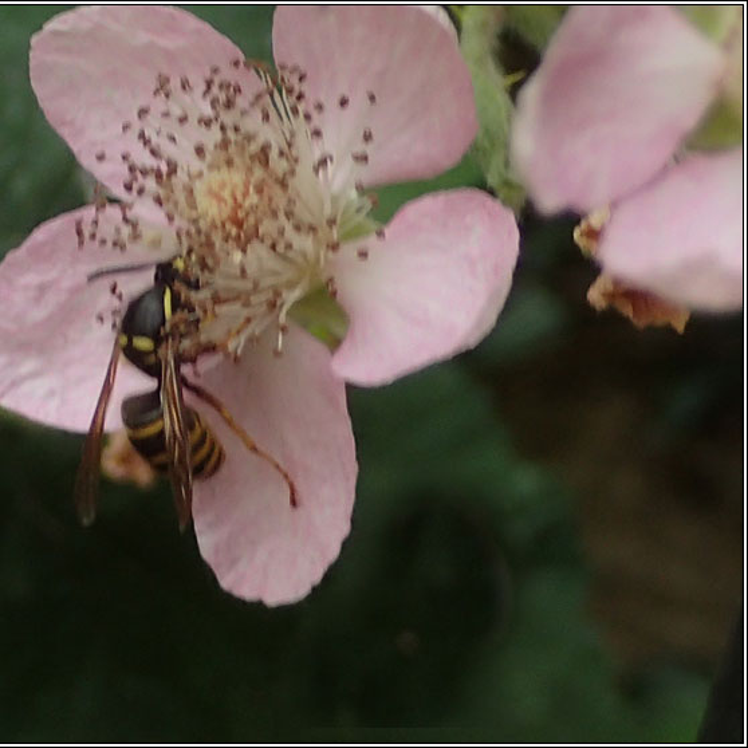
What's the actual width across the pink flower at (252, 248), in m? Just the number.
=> 0.030
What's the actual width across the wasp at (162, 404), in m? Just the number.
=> 0.006
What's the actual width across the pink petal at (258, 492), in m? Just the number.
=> 0.008
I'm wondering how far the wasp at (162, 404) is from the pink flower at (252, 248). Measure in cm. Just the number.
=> 1.0
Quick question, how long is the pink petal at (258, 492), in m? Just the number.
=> 0.014
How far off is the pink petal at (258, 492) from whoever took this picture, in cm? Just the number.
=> 9.2
